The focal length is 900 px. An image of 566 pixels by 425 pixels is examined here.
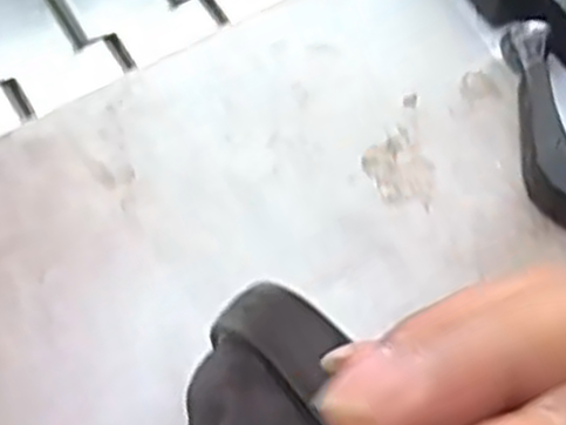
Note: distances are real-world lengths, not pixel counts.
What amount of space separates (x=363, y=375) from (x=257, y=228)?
0.888 ft

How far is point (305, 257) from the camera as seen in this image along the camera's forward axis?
42.0 centimetres

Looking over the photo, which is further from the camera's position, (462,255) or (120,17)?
(120,17)

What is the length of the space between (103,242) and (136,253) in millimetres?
16

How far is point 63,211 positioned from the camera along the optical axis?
1.421 ft

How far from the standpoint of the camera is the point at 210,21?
55.8 centimetres

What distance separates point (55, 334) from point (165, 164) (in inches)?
3.71

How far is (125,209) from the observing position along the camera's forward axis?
1.423ft

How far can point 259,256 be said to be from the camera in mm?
420

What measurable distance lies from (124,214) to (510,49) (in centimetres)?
21.0

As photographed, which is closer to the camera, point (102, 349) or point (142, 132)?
point (102, 349)

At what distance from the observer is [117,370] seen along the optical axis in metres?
0.398

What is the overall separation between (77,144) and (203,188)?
66 mm

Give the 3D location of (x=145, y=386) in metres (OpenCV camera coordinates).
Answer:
(-0.057, 0.074, 0.394)

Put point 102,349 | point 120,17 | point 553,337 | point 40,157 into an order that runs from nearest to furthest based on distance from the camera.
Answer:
1. point 553,337
2. point 102,349
3. point 40,157
4. point 120,17

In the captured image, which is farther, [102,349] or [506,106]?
[506,106]

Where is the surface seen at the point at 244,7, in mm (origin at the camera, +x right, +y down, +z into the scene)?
(-24, -128, 564)

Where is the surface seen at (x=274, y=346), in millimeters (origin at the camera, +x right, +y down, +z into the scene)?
(-2, 39, 266)

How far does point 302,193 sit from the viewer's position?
1.438ft

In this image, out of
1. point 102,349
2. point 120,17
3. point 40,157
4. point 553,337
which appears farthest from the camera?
point 120,17

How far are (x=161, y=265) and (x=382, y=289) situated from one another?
0.333 ft

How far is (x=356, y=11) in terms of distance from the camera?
48.7 cm

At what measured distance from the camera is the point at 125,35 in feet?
1.820
